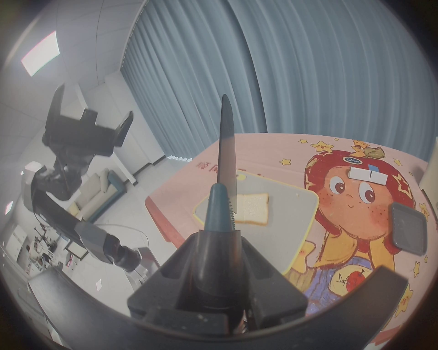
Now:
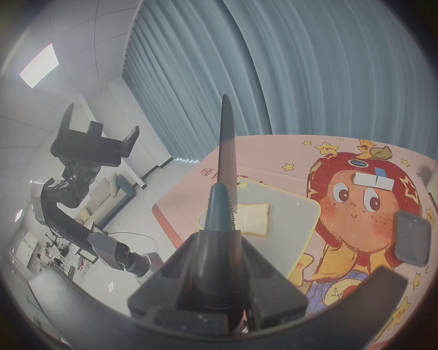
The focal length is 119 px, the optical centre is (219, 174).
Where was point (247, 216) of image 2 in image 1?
[247, 205]
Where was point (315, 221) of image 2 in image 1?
[314, 210]
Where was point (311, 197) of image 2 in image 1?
[309, 188]
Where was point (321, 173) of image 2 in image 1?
[317, 168]
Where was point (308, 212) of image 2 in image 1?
[307, 202]
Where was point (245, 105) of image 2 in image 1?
[243, 105]
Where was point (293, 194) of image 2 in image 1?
[292, 186]
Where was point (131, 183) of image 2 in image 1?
[122, 179]
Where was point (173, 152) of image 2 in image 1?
[166, 150]
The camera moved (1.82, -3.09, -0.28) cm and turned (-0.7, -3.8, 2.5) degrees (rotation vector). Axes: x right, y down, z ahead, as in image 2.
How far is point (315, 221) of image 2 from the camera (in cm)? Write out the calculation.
Same point in image 1: (314, 210)
Lens distortion: too large to triangulate
Depth by eye ≈ 18.4 cm
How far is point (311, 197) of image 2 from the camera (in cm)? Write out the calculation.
Same point in image 1: (309, 188)
Lens distortion: too large to triangulate
Depth by eye ≈ 22.8 cm
